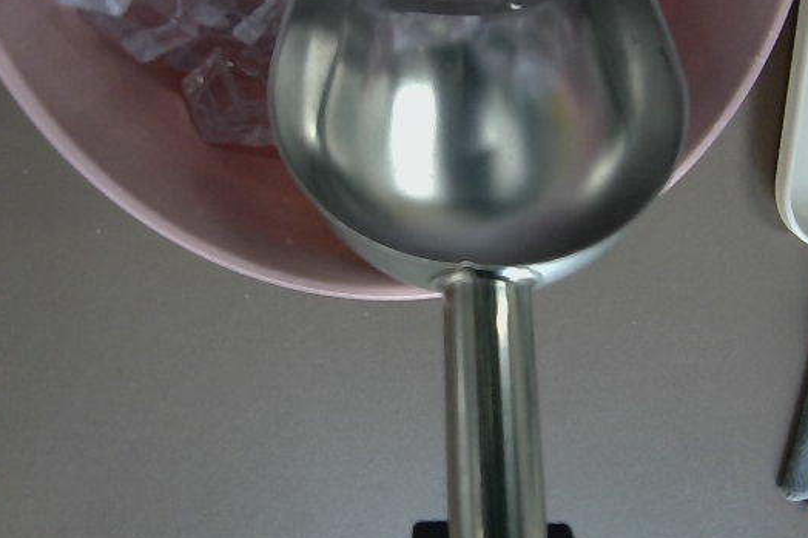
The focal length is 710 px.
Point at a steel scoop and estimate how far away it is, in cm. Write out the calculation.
Position in the image: (478, 122)
Endpoints: (277, 144), (603, 248)
Apparent size = √((603 - 277)² + (248 - 144)²) = 342 px
True size ≈ 6.8 cm
Distance = focal length · true size / apparent size = 710 · 6.8 / 342 = 14.1 cm
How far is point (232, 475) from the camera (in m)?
0.29
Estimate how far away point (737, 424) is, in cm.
35.3
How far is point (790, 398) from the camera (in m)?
0.36
